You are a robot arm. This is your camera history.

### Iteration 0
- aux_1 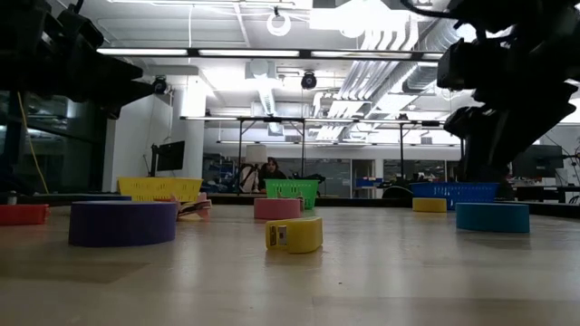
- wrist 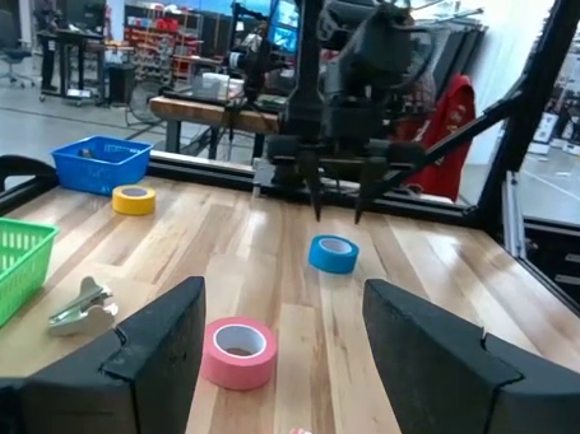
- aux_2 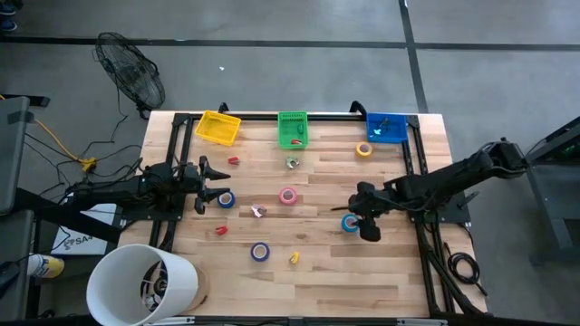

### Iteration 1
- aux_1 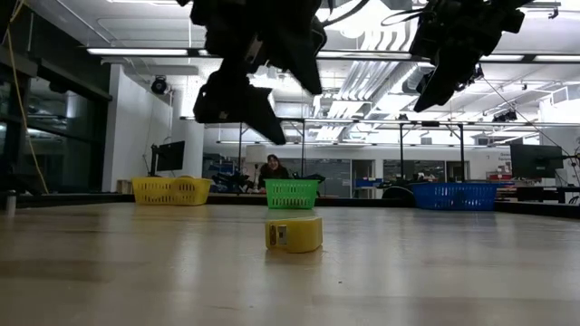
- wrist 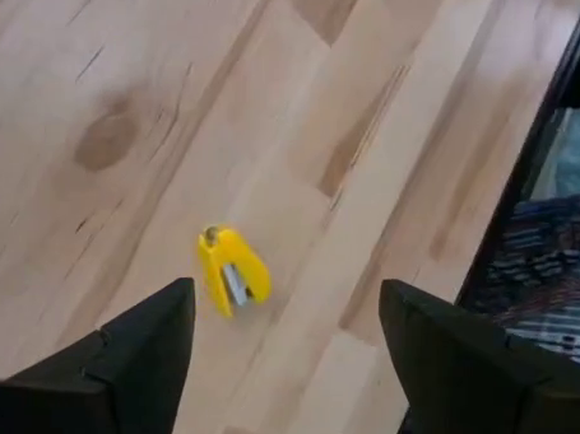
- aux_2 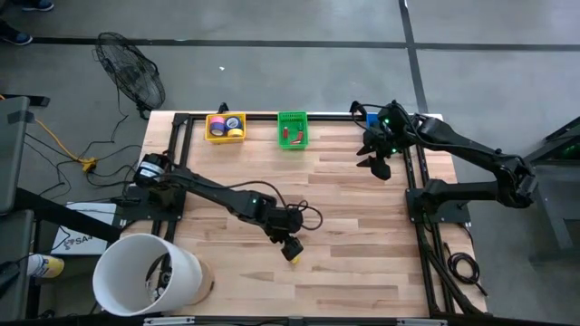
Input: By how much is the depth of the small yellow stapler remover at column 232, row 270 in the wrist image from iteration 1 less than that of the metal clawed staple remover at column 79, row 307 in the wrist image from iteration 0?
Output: 18.6 centimetres
